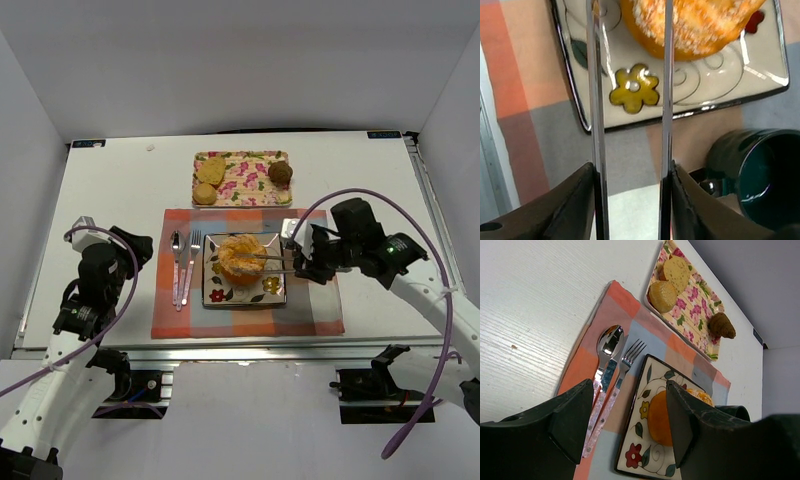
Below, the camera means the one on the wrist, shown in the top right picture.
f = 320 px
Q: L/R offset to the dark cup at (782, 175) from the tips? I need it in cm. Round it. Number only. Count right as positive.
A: +14
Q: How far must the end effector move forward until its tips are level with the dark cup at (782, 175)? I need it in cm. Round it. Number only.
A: 9
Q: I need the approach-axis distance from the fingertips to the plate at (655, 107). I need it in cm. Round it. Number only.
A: 13
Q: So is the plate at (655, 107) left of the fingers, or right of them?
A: right
